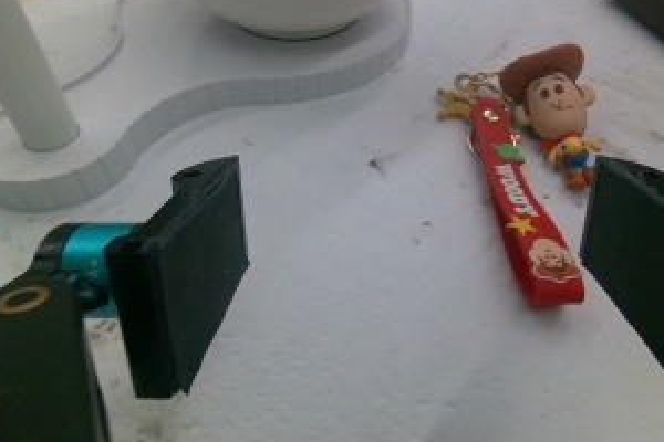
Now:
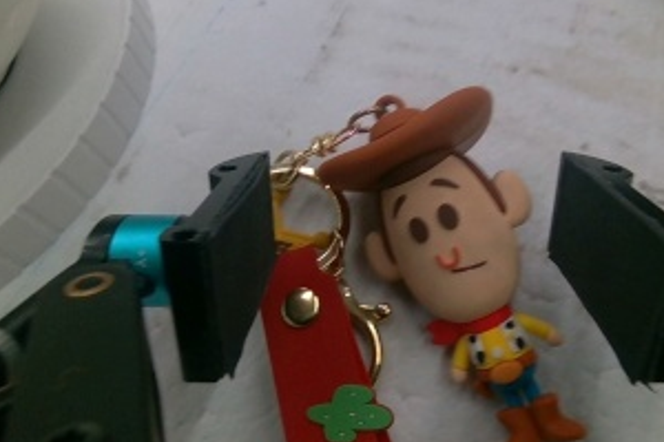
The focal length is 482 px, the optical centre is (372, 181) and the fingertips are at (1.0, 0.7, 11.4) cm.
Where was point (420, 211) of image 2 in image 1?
[546, 86]
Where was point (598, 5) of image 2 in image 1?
[643, 67]
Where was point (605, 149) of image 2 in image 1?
[634, 116]
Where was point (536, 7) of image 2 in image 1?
[608, 60]
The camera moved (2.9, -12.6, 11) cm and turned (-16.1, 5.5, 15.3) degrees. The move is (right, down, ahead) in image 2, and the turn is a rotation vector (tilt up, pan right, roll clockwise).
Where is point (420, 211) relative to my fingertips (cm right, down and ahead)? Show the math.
Match in image 1: (546, 86)
Lens distortion: small
With the camera's turn undone = (546, 86) rotated by (16.1, -5.5, -15.3) degrees = (460, -103)
Disparity in y = -103 - 211 = -314 px
Pixels from centre = -103 - 181 = -284 px
Depth = (focal length * move down - pixels from centre * move ahead) / disparity = (482 * (-12.6) - (-284) * 11) / (-314) = (-6073.2 - (-3124)) / (-314) = -2949.2 / (-314) = 9.4 cm
Right of the camera = (x - centre x) * depth / focal length = (420 - 372) * 9.4 / 482 = 0.9 cm
Down from the camera = (y - centre y) * depth / focal length = (211 - 181) * 9.4 / 482 = 0.6 cm
From the fingertips = (right, down, depth) - fingertips = (0.9, 0.6, 9.4) - (1.0, 0.7, 11.4) = (-0.1, -0.1, -2.0) cm
Between the fingers? yes
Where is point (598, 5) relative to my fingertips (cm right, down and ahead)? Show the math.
Match in image 1: (643, 67)
Lens distortion: small
With the camera's turn undone = (643, 67) rotated by (16.1, -5.5, -15.3) degrees = (556, -151)
Disparity in y = -151 - 5 = -156 px
Pixels from centre = -151 - 181 = -332 px
Depth = (focal length * move down - pixels from centre * move ahead) / disparity = (482 * (-12.6) - (-332) * 11) / (-156) = (-6073.2 - (-3652)) / (-156) = -2421.2 / (-156) = 15.5 cm
Right of the camera = (x - centre x) * depth / focal length = (598 - 372) * 15.5 / 482 = 7.3 cm
Down from the camera = (y - centre y) * depth / focal length = (5 - 181) * 15.5 / 482 = -5.7 cm
From the fingertips = (right, down, depth) - fingertips = (7.3, -5.7, 15.5) - (1.0, 0.7, 11.4) = (6.3, -6.4, 4.1) cm
Between the fingers? no
